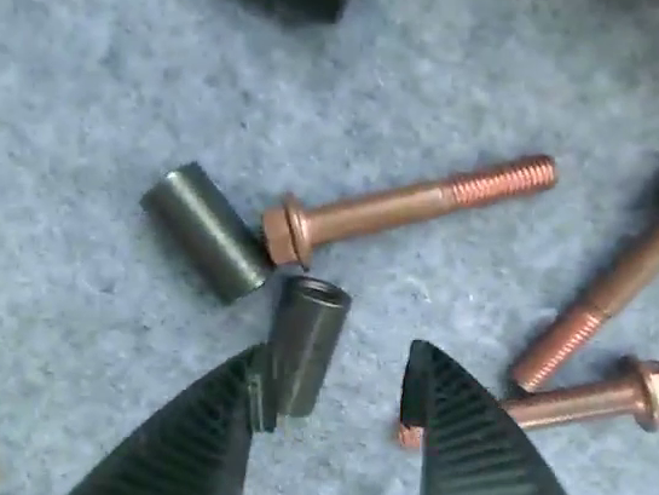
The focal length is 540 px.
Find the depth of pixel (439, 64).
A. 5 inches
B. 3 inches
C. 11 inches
A
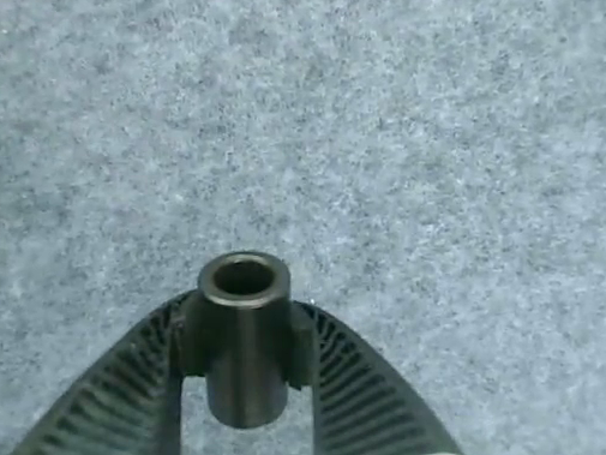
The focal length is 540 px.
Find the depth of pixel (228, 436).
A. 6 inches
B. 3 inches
A
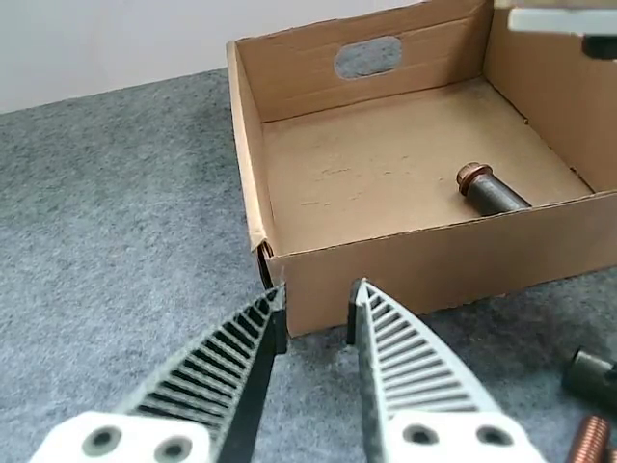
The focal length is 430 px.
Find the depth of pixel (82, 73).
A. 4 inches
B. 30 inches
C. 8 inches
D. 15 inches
D
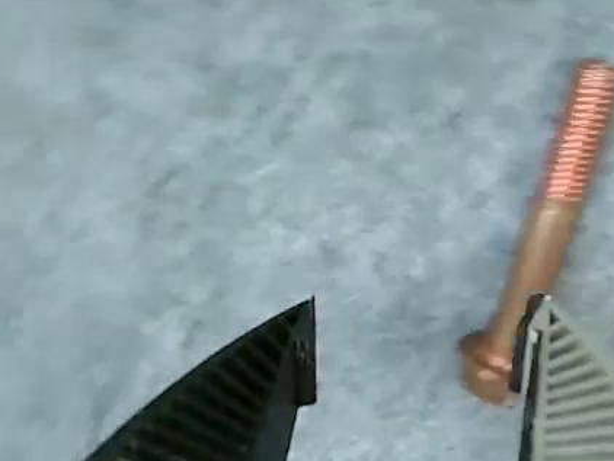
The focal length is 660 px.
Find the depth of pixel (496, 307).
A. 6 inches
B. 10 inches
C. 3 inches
A
